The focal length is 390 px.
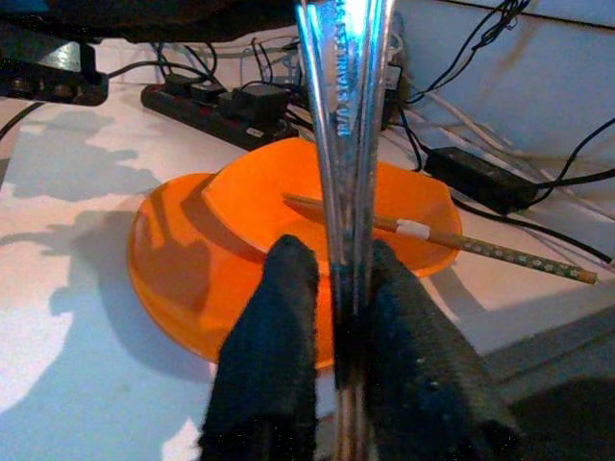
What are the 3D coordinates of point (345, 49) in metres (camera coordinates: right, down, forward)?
(0.007, -0.034, 0.074)

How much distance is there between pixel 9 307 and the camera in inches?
9.31

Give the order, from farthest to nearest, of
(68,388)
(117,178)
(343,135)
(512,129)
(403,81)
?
(403,81), (512,129), (117,178), (68,388), (343,135)

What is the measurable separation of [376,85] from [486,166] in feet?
1.53

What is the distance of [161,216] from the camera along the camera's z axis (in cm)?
30.9

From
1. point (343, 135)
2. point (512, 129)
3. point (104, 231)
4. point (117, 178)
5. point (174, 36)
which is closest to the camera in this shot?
point (343, 135)

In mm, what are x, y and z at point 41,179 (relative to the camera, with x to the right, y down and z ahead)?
(-253, -41, 362)

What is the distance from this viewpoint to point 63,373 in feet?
0.68

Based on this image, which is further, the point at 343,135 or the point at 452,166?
the point at 452,166

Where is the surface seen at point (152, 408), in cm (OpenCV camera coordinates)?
(-8.1, 9.7, 19.7)

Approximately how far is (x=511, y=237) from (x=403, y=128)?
27.6cm

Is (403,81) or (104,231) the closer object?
(104,231)

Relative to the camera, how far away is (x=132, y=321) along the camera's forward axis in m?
0.24

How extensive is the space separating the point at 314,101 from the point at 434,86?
1.859ft

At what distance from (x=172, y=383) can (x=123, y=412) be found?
27mm

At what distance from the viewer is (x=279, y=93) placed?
0.49 m

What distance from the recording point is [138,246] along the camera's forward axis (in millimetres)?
272

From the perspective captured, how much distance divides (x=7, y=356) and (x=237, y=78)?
0.58 meters

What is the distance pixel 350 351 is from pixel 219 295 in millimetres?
196

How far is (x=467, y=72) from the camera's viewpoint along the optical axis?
0.53m

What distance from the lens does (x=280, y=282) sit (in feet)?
0.24

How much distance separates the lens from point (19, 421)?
0.18m

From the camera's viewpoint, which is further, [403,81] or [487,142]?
[403,81]
